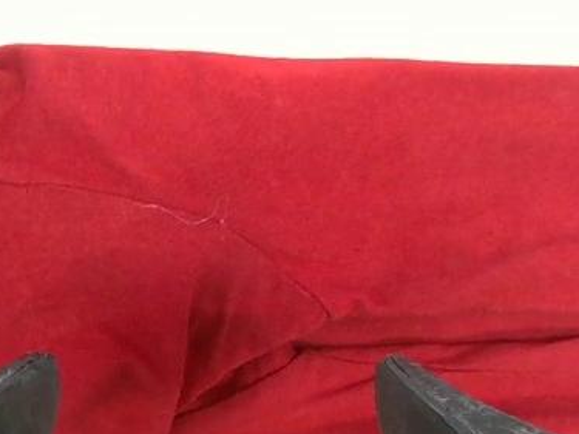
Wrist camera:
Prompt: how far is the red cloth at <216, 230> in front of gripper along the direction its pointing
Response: Around 0.057m

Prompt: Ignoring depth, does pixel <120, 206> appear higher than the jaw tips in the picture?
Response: Yes

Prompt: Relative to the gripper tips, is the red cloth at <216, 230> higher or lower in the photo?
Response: Higher

